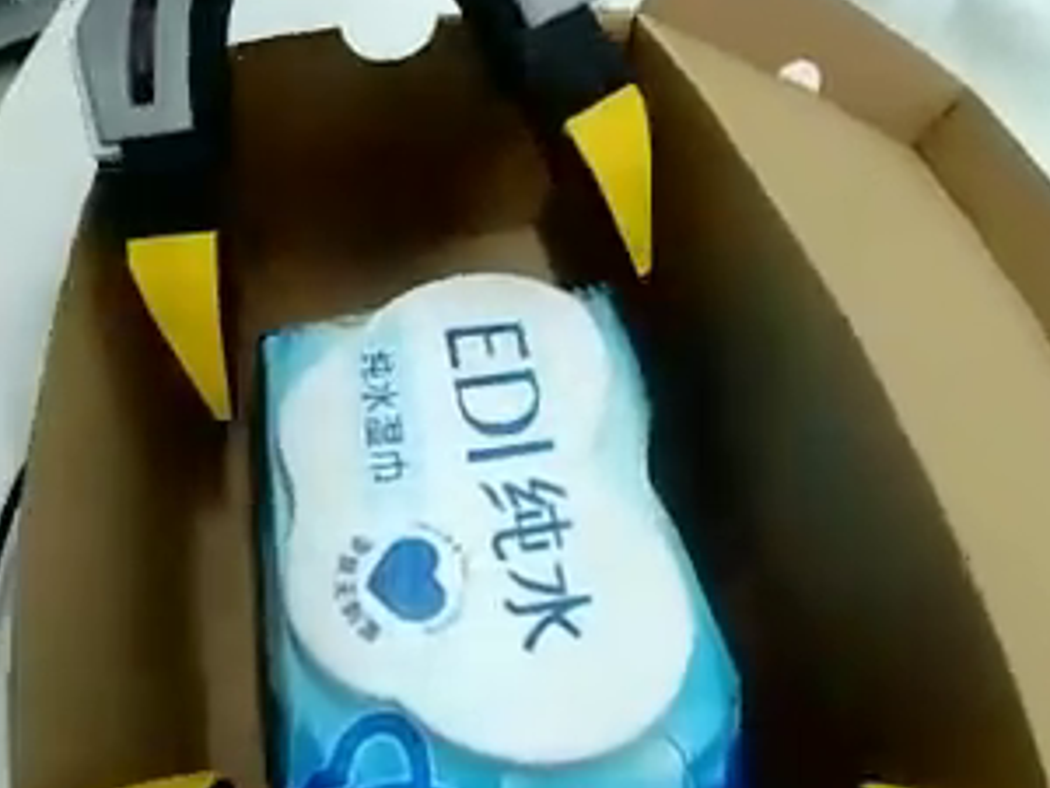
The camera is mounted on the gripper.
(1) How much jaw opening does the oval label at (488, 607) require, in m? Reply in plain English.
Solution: The oval label at (488, 607) has a width of 0.074 metres.
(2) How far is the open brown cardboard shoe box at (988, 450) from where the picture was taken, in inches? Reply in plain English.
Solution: The z-distance from the camera to the open brown cardboard shoe box at (988, 450) is 5.3 inches.
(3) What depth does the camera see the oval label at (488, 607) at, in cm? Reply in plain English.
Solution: The distance between the lens and the oval label at (488, 607) is 12.8 centimetres.
